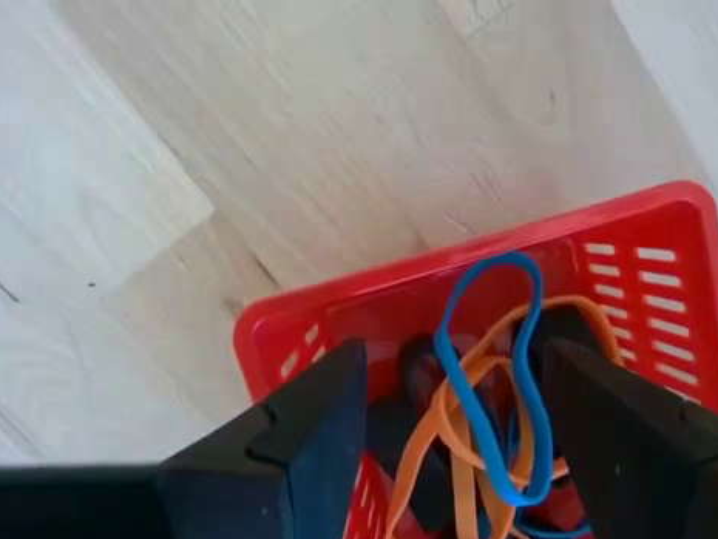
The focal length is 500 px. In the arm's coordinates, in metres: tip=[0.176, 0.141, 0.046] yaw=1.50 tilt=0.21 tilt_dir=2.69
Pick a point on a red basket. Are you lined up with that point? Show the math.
Red basket: pixel (627, 252)
Going straight down, the gripper lands at: (432, 302)
Error right in the image ~ 0.054 m
Error up in the image ~ 0.020 m
Image right, in the arm's axes = (cos(yaw), sin(yaw)) = (cos(1.50), sin(1.50)) = (0.071, 0.997)
Image up, in the arm's axes = (-sin(yaw), cos(yaw)) = (-0.997, 0.071)
Move = error right * image right + error up * image up = 0.054 * (0.071, 0.997) + 0.020 * (-0.997, 0.071) = (-0.016, 0.055) m
New position = tip + move = (0.176, 0.141) + (-0.016, 0.055) = (0.160, 0.196) m
Distance to move = sqrt((-0.016)**2 + 0.055**2) = 0.057 m
Lined up (within 0.02 m)? 0.057 >= 0.02, so no
